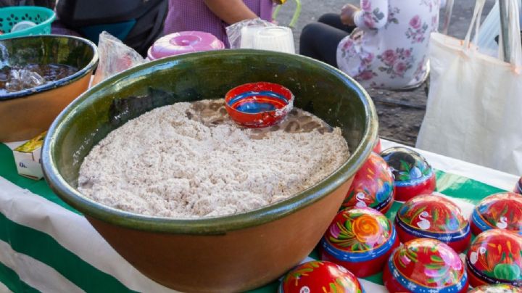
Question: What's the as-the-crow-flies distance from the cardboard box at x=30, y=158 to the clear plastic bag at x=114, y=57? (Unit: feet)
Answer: 1.1

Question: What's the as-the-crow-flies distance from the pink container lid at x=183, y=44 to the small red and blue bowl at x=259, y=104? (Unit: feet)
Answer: 1.1

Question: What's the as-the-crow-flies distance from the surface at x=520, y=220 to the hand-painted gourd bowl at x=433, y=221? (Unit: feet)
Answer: 0.5

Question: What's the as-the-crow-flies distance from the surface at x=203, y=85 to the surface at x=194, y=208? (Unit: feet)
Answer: 1.2

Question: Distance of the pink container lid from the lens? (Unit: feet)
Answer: 5.5

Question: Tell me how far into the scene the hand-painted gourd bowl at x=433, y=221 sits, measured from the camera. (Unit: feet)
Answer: 4.1

